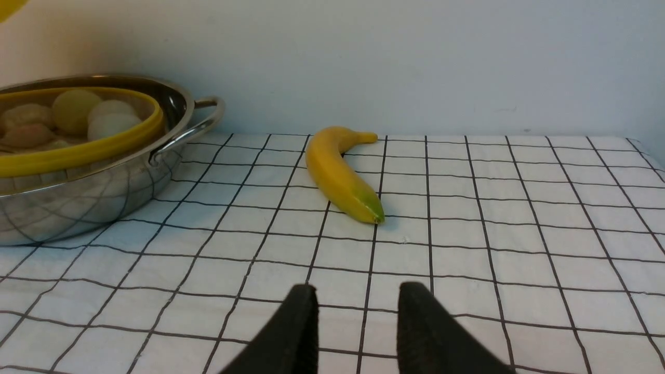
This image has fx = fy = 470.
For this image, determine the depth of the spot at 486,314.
Approximately 339 millimeters
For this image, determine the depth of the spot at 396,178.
Approximately 508 millimeters
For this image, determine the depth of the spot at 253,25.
Approximately 536 millimeters
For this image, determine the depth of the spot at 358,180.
Approximately 445 millimeters
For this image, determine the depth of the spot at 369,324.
Approximately 334 millimeters
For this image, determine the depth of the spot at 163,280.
Approximately 376 millimeters
